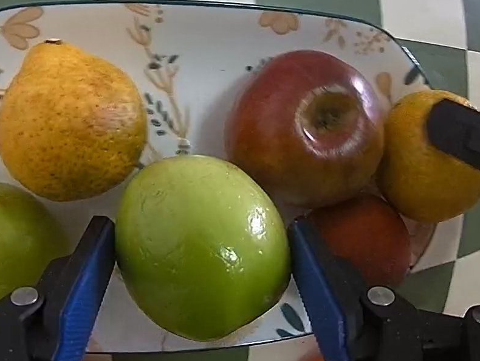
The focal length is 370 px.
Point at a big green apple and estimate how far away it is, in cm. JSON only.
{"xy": [203, 247], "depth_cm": 9.2}
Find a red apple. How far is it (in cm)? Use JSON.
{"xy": [307, 126], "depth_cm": 12.1}
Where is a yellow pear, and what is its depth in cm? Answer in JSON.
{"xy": [68, 119], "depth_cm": 11.2}
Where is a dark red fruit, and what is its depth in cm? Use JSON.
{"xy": [363, 237], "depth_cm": 13.4}
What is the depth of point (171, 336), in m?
0.16
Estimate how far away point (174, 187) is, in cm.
10.0
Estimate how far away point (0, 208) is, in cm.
12.0
